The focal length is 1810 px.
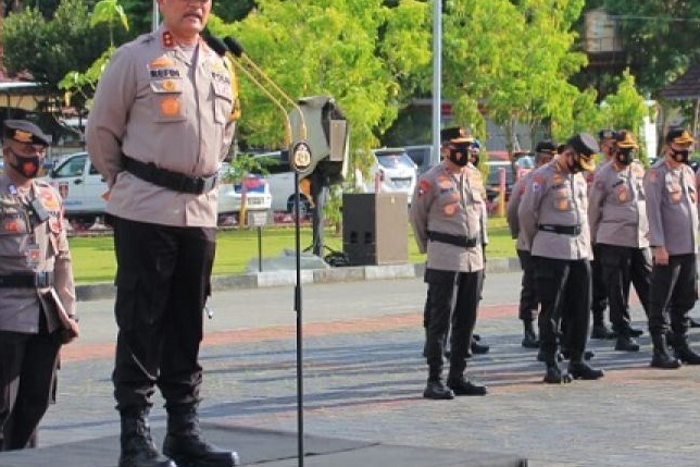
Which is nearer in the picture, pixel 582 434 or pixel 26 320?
pixel 26 320

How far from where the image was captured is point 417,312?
2086cm

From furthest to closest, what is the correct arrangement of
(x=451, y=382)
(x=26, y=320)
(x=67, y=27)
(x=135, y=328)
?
(x=67, y=27) > (x=451, y=382) > (x=26, y=320) > (x=135, y=328)

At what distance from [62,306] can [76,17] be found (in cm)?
5460

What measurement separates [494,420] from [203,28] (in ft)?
17.1

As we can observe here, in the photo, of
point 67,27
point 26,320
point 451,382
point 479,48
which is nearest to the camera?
point 26,320

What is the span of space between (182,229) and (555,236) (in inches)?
287

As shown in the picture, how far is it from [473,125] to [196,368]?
3599 centimetres

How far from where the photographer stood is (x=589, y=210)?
1564 centimetres

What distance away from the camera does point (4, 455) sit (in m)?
7.77

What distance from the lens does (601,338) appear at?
17627 millimetres

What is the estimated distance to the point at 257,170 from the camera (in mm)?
39361

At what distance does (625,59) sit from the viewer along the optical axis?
2297 inches

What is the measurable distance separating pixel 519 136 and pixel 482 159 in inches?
721

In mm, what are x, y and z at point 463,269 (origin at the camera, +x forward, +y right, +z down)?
(13287, 834, 264)

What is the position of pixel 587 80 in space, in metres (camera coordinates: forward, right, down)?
(59.94, 7.91, -5.11)

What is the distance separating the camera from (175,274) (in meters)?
7.30

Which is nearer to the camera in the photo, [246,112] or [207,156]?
[207,156]

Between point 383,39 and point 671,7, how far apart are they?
44.7ft

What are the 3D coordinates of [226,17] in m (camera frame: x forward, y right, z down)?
(54.80, -3.72, -6.49)

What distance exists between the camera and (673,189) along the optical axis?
1542 centimetres

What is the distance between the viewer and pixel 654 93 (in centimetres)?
5716

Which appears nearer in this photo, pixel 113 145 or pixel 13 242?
pixel 113 145
